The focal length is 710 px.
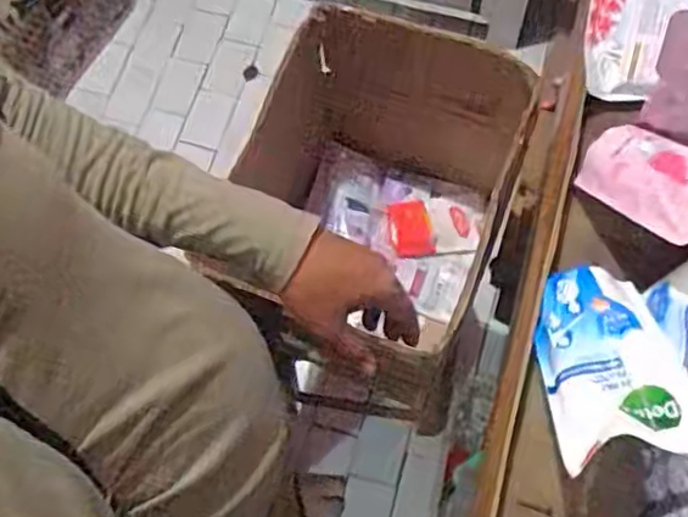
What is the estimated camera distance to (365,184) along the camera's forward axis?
1.06m

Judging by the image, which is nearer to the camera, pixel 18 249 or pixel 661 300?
pixel 18 249

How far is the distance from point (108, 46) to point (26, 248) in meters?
1.59

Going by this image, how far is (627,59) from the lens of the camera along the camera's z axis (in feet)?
2.38

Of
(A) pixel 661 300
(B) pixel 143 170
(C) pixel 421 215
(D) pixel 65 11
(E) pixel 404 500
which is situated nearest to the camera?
(B) pixel 143 170

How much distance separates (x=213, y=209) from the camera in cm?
49.0

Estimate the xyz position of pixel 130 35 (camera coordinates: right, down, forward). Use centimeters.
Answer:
(-51.9, -54.3, 176.3)

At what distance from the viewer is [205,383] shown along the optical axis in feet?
1.33

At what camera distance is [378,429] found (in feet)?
4.54

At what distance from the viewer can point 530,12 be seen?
140.9 centimetres

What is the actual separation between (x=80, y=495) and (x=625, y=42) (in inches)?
25.77

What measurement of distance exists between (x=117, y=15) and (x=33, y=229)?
157.4cm

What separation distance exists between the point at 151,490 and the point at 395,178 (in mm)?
757

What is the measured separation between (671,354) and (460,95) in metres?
0.44

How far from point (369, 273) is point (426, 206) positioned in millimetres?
543

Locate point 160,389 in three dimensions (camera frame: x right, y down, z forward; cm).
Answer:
(-9.5, 6.8, 37.5)

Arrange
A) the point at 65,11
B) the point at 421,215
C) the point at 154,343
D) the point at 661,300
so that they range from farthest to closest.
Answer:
the point at 65,11
the point at 421,215
the point at 661,300
the point at 154,343

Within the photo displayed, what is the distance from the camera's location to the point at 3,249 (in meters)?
0.31

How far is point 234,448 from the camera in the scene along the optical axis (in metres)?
0.43

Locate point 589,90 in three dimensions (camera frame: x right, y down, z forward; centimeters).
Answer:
(25.8, -17.6, 73.1)

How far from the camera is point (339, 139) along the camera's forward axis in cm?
108.5

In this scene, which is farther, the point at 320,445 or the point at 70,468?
the point at 320,445

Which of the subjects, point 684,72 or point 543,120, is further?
point 543,120
